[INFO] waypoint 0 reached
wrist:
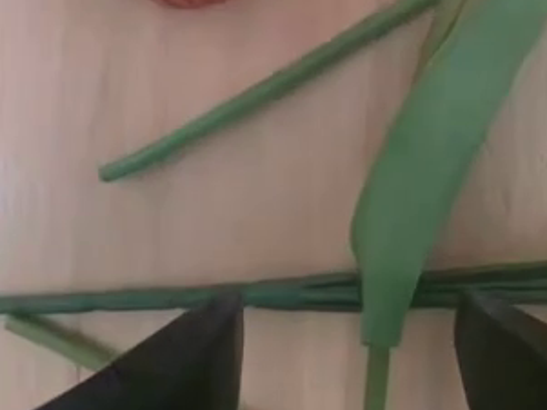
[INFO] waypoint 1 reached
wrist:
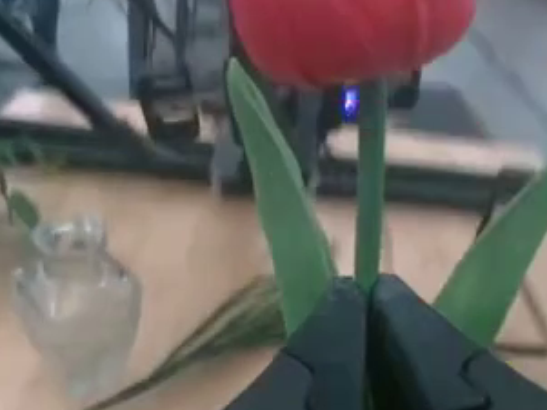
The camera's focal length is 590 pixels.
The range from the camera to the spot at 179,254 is 57.0 centimetres.
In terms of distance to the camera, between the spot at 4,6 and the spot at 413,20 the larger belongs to the spot at 4,6.
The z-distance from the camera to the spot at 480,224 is 67.3 centimetres.
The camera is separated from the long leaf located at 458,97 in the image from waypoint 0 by 11.1 centimetres.
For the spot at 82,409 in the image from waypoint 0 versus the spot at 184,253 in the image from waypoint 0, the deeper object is the spot at 184,253 in the image from waypoint 0.
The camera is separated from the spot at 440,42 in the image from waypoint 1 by 9.4 centimetres.
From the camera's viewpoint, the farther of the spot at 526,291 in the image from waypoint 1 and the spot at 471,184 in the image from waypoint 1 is the spot at 471,184 in the image from waypoint 1.
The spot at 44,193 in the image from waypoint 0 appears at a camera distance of 14.6 centimetres.
